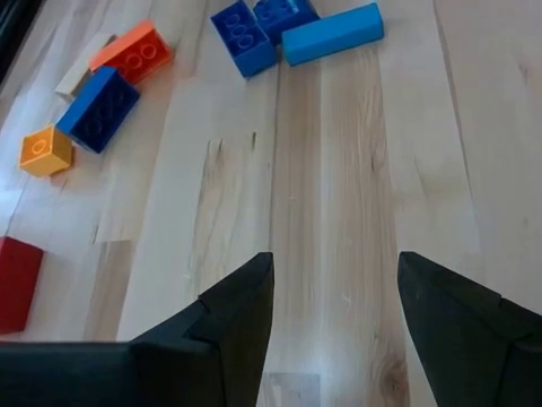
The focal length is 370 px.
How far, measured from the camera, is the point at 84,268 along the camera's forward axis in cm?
26.9

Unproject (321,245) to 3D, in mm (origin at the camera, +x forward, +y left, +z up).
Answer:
(215, -30, -25)

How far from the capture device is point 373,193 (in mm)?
219

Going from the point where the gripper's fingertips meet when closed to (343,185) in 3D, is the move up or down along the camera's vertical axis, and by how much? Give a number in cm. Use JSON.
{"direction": "up", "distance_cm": 3.1}

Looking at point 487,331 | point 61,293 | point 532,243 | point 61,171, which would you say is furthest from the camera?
point 61,171

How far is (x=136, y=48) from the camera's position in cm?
32.5

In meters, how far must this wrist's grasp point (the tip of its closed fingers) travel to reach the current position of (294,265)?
0.11

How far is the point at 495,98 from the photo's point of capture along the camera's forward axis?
218mm

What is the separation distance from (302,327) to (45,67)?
0.39 metres

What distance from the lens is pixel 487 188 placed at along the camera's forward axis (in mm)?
196

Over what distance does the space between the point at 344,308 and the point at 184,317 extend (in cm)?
14.3

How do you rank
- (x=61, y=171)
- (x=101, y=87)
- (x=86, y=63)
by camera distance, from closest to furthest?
(x=101, y=87)
(x=61, y=171)
(x=86, y=63)

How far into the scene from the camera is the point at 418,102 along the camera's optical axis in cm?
23.6

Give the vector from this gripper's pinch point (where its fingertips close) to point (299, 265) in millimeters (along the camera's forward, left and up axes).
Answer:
(107, 2, -16)

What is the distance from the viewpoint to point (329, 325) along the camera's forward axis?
7.65 inches

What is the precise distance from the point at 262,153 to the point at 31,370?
23.0cm

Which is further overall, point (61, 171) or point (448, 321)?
point (61, 171)

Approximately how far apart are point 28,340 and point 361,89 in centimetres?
28.7

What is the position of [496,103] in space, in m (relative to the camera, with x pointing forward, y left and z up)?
(0.217, -0.141, 0.063)

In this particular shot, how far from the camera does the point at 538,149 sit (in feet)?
0.64

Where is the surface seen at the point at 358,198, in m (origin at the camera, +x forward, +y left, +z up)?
(0.221, -0.054, 0.003)

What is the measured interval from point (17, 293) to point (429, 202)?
28.0 cm

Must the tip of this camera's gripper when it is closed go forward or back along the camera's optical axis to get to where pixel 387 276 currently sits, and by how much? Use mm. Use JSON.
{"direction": "forward", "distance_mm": 87}

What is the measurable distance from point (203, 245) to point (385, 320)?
0.12m

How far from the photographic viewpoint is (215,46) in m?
0.33

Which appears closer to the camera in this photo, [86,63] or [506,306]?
[506,306]

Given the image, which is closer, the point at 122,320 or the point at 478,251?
the point at 478,251
